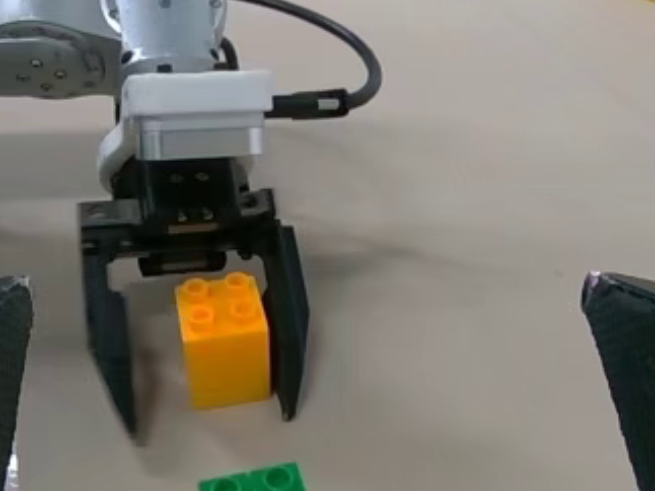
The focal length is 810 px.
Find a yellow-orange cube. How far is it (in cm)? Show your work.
Position in the image: (224, 319)
Opposite edges: (216, 281), (235, 403)
Apparent size = sqrt((235 - 216)^2 + (403 - 281)^2) = 123 px
Physical size: about 4.5 cm
Depth = focal length * physical size / apparent size = 810 * 4.5 / 123 = 29.6 cm
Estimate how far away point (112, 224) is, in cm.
29.8
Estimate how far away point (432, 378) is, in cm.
29.9
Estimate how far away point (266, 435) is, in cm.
28.3
